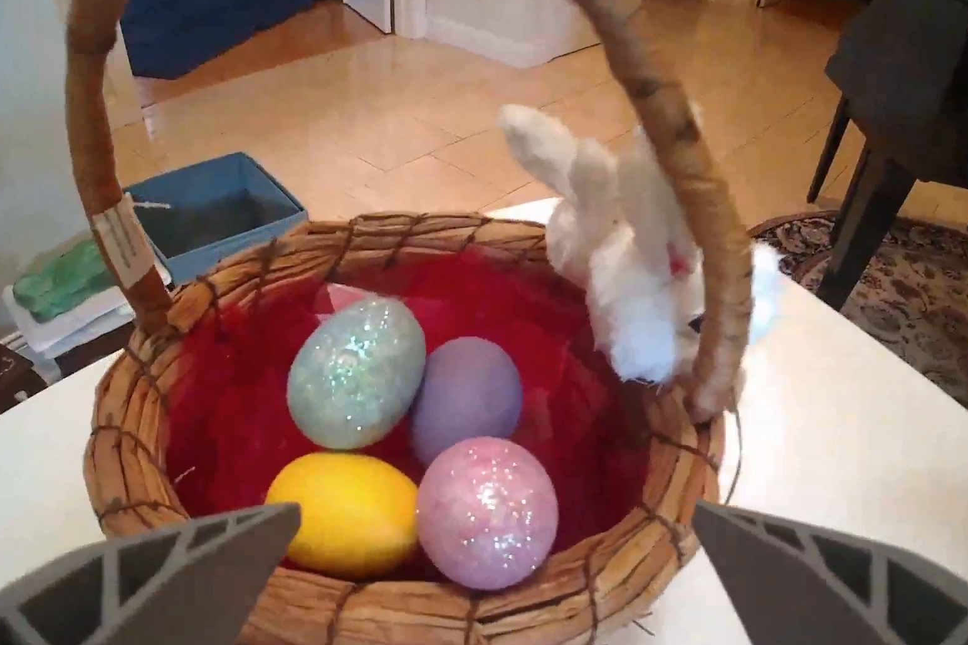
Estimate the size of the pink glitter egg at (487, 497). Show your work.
Real size ~ 4.2 cm
Endpoints: (487, 437), (487, 590)
Apparent size = 590 - 437 = 153 px
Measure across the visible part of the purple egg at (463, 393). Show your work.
Real size ~ 4.0 cm
Endpoints: (412, 412), (519, 373)
Apparent size = sqrt((519 - 412)**2 + (412 - 373)**2) = 114 px
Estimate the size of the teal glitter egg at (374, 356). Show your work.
Real size ~ 5.2 cm
Endpoints: (303, 432), (413, 316)
Apparent size = sqrt((413 - 303)**2 + (432 - 316)**2) = 160 px
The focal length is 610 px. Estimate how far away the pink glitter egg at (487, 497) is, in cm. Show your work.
Depth = focal length * real size / apparent size = 610 * 4.2 / 153 = 16.7 cm
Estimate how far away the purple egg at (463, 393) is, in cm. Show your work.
Depth = focal length * real size / apparent size = 610 * 4.0 / 114 = 21.4 cm
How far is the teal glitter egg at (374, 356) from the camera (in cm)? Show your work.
Depth = focal length * real size / apparent size = 610 * 5.2 / 160 = 19.8 cm
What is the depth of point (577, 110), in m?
2.716
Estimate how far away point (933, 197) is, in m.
2.331
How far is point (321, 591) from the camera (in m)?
0.162
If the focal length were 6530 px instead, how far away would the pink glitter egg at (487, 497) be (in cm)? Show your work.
Depth = focal length * real size / apparent size = 6530 * 4.2 / 153 = 179.3 cm
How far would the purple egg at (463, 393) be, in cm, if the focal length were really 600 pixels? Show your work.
Depth = focal length * real size / apparent size = 600 * 4.0 / 114 = 21.1 cm
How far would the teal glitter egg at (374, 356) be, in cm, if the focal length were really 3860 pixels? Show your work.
Depth = focal length * real size / apparent size = 3860 * 5.2 / 160 = 125.5 cm
